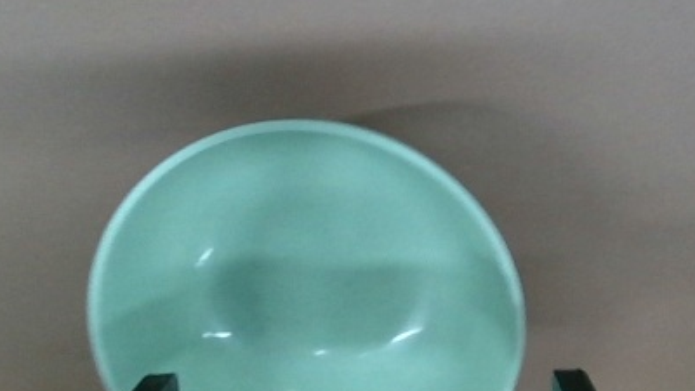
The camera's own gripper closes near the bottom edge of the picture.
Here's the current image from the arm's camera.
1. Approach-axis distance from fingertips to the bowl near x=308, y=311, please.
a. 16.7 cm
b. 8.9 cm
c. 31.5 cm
b
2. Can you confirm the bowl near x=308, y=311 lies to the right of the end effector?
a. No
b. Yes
a
